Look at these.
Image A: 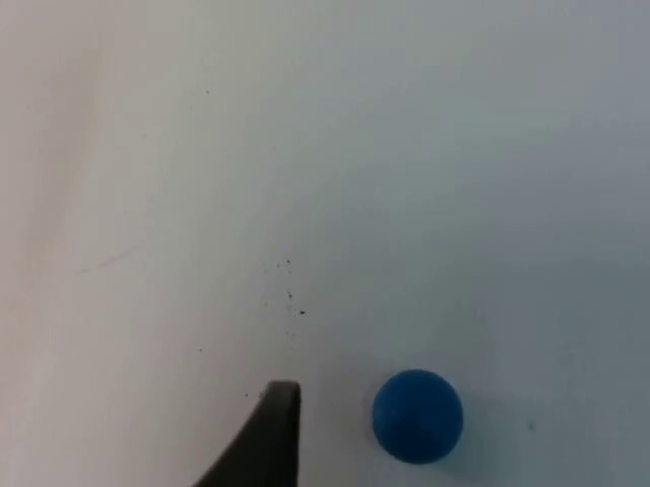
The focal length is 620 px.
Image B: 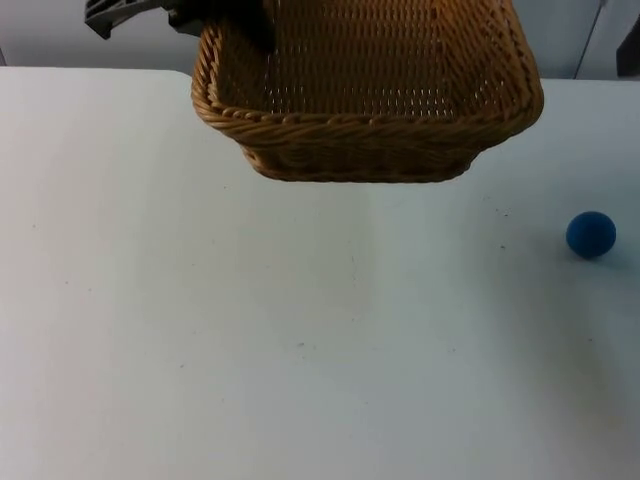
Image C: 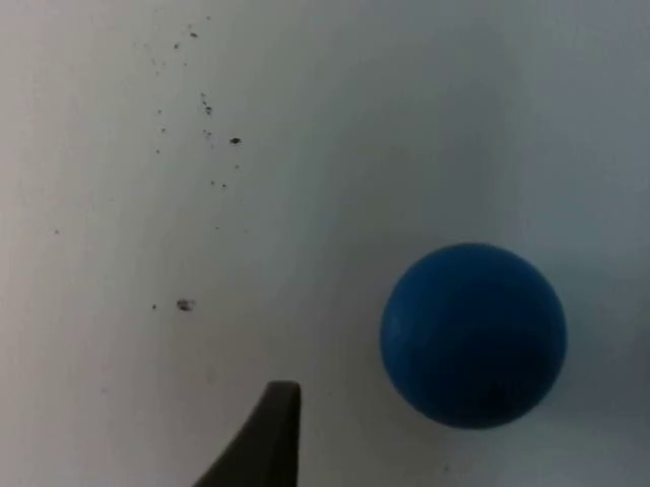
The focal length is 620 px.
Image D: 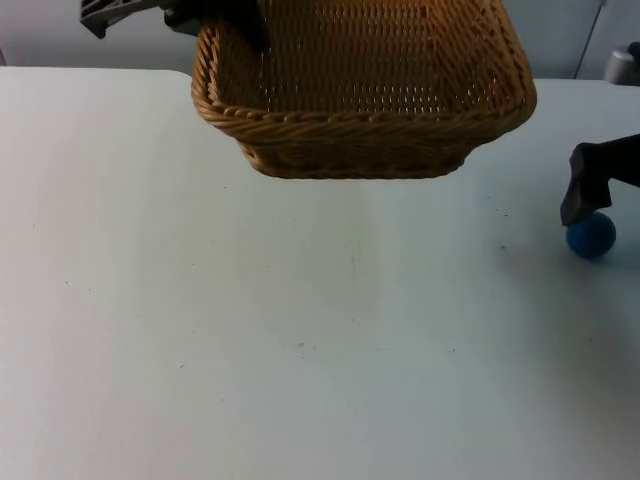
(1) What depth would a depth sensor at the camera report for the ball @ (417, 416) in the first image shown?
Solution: 28.5 cm
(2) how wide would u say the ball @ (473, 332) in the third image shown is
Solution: 4.2 cm
